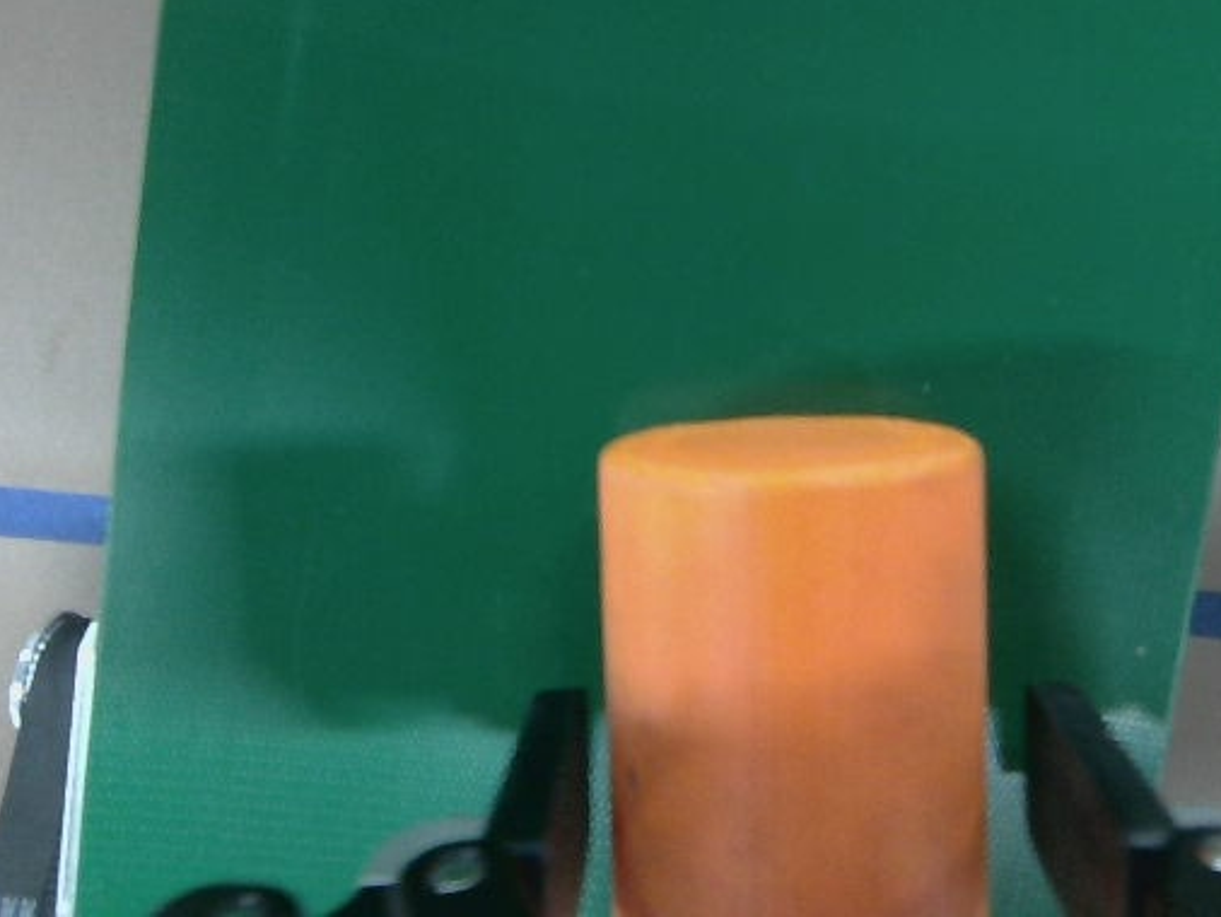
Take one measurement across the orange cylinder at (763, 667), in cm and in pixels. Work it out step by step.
True span: about 4.4 cm
Edges: (606, 667), (985, 667)
Apparent span = 985 - 606 = 379 px
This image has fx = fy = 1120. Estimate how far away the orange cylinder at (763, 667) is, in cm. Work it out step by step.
Distance from the camera = focal length * true span / apparent span = 1120 * 4.4 / 379 = 13.0 cm
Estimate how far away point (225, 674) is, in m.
0.156
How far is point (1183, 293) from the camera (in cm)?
15.4
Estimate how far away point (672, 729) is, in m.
0.124
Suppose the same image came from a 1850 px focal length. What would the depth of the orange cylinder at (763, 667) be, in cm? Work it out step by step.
Distance from the camera = focal length * true span / apparent span = 1850 * 4.4 / 379 = 21.5 cm
